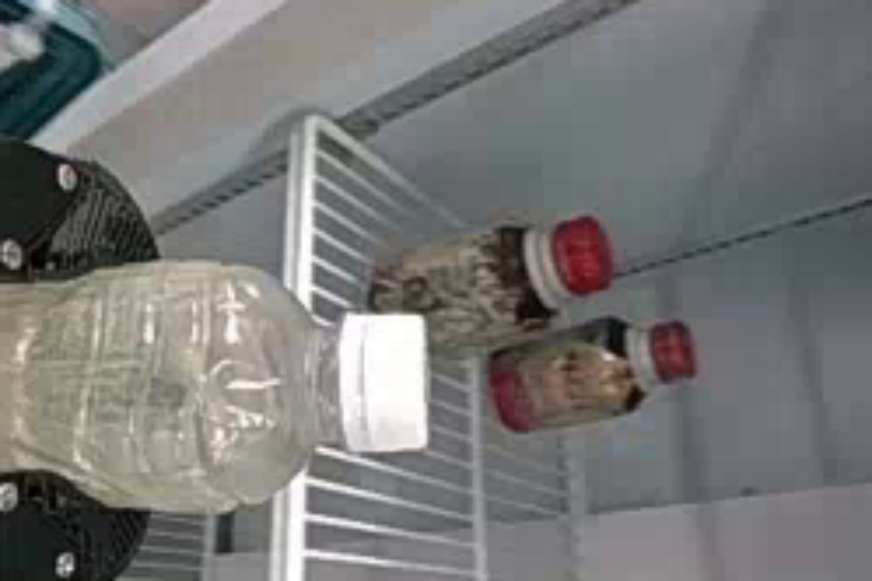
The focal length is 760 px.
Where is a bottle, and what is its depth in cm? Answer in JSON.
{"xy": [148, 379], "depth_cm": 14.5}
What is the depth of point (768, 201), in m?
0.530
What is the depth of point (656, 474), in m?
0.610
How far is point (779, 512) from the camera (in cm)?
52.9
